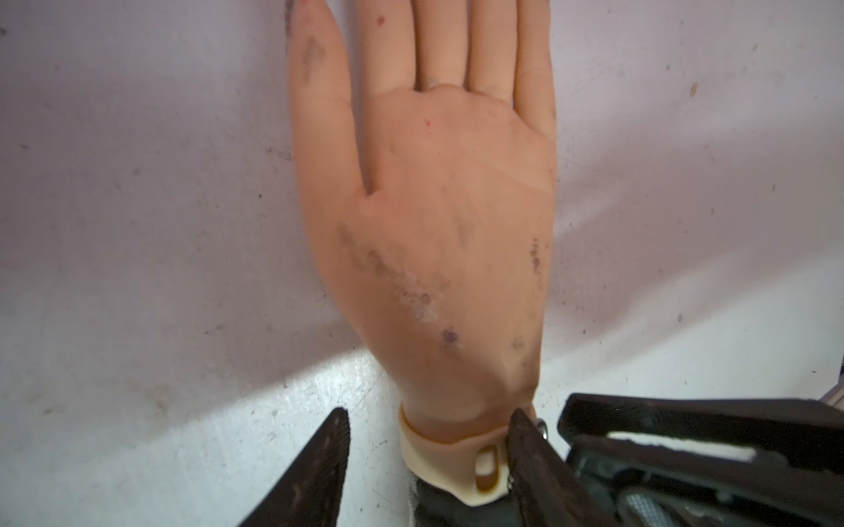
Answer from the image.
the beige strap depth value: 9.3 cm
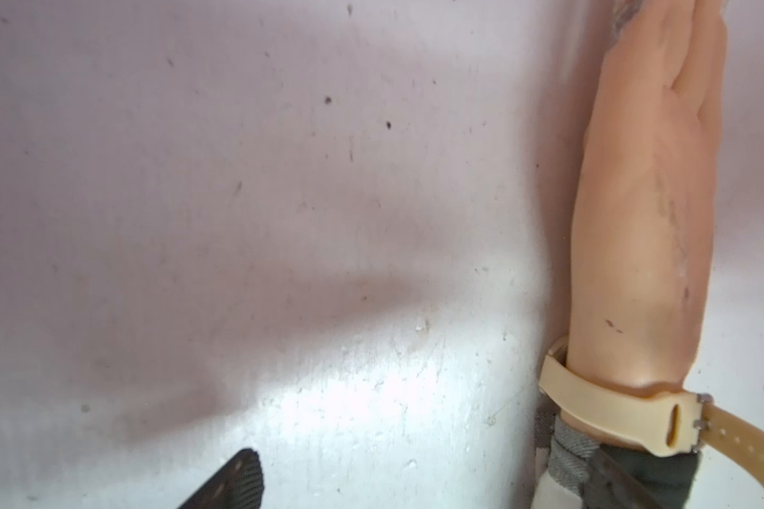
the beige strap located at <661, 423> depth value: 12.7 cm
